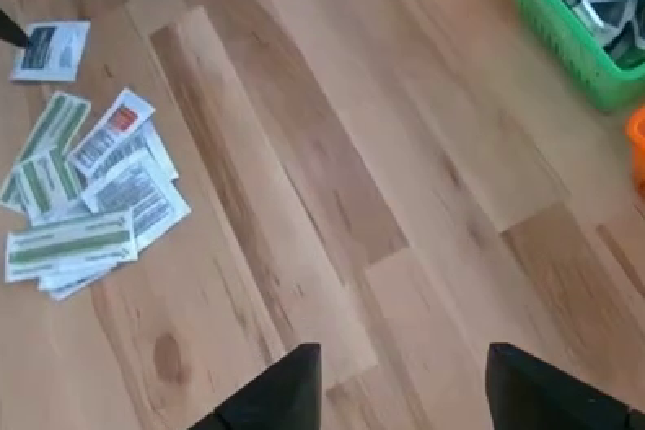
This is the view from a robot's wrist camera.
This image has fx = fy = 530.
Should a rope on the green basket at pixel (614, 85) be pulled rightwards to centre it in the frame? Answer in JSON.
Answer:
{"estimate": "no"}
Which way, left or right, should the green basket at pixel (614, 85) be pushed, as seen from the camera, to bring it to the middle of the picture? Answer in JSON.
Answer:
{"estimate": "left"}
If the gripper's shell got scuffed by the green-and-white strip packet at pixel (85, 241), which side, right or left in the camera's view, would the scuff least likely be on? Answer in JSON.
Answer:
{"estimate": "right"}
